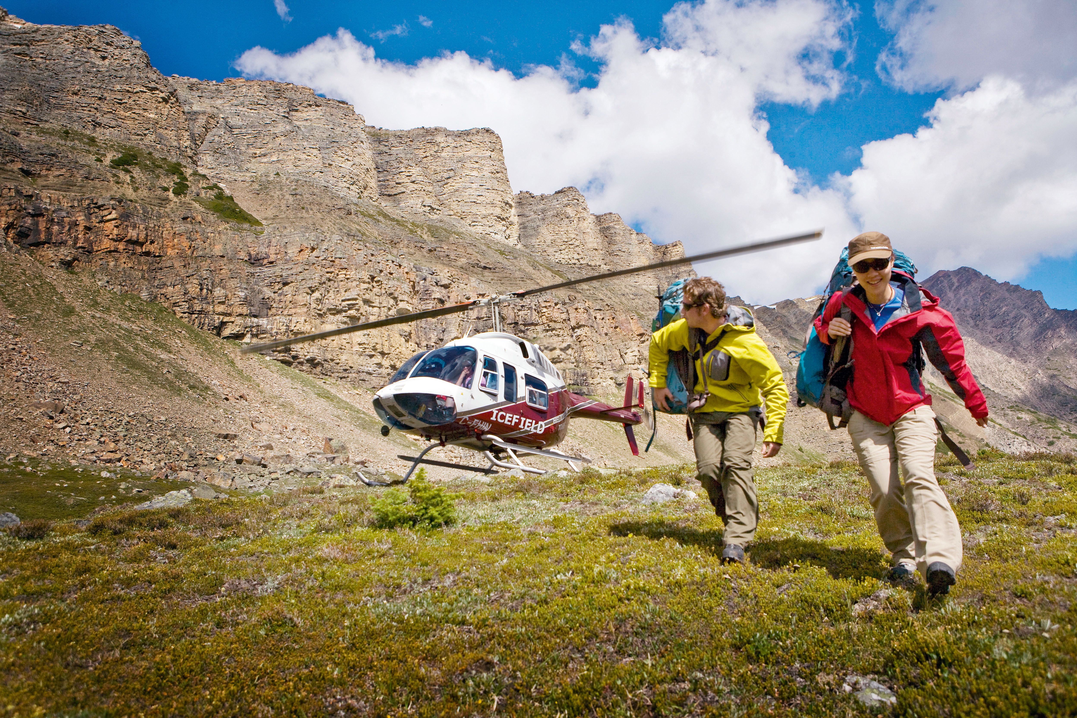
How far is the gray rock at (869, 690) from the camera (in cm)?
291.2
